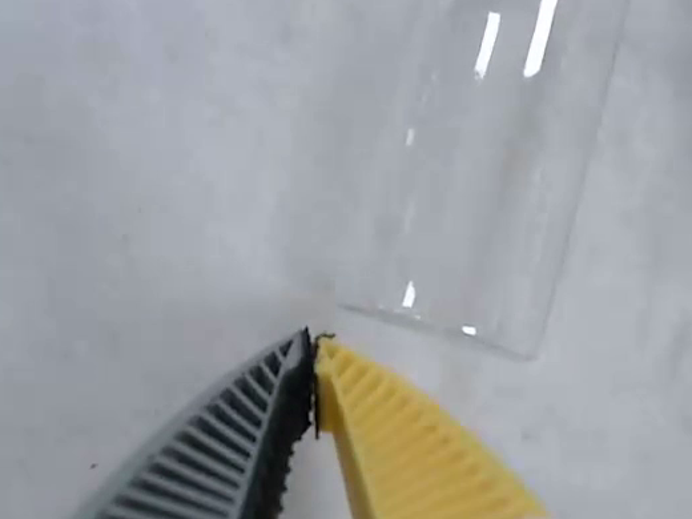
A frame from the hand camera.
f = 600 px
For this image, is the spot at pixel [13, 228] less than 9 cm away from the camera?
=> no
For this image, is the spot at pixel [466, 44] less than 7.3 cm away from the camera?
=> no
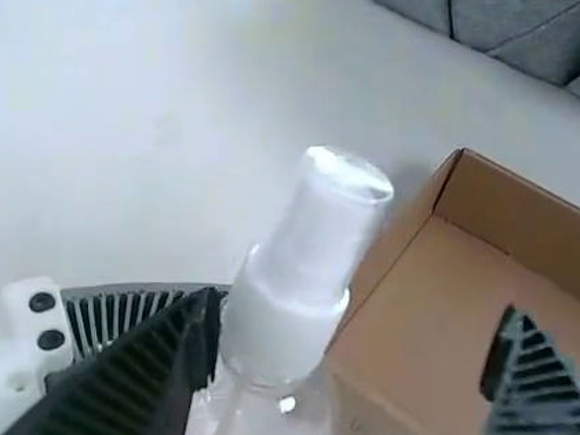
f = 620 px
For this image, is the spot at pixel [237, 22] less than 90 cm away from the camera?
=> yes
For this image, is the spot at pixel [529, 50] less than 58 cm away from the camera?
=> yes
